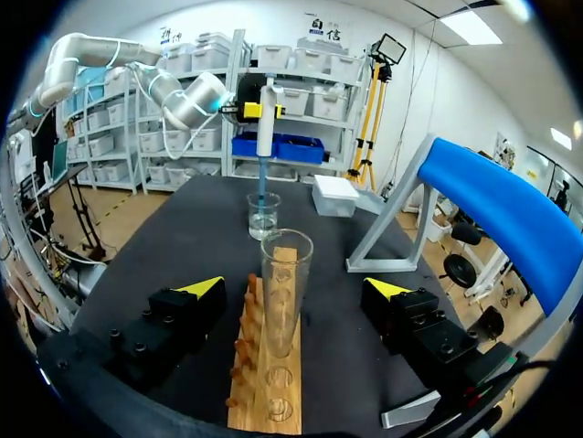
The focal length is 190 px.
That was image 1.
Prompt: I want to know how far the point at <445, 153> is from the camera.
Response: About 18.1 cm

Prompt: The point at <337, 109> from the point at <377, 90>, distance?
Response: About 82.1 cm

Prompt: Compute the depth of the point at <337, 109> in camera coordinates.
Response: About 143.9 cm

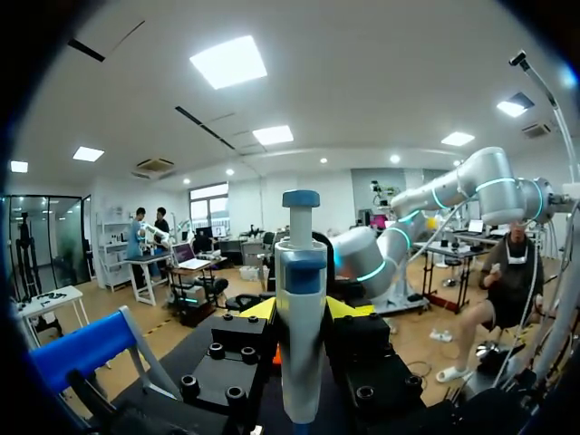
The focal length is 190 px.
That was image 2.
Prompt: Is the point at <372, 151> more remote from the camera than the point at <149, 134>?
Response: Yes

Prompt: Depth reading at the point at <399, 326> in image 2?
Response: About 162.4 cm

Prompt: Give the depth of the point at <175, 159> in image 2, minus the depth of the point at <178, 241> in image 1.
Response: 283.4 cm

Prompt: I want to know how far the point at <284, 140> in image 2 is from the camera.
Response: About 316.8 cm

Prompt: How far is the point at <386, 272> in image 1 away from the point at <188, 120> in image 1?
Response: About 59.4 cm

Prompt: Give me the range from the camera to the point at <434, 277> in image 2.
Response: About 276.7 cm

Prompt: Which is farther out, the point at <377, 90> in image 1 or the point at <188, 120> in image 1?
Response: The point at <377, 90> in image 1

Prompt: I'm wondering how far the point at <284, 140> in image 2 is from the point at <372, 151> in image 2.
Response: About 201.3 cm

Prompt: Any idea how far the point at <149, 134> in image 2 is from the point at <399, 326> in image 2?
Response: About 405.0 cm

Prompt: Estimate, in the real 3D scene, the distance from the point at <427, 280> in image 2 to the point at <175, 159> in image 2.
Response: About 532.6 cm

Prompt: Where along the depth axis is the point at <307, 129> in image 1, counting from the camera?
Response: About 206.1 cm

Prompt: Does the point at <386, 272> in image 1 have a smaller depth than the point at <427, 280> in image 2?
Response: Yes

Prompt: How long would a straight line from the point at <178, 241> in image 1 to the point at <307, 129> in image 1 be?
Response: About 206.7 cm

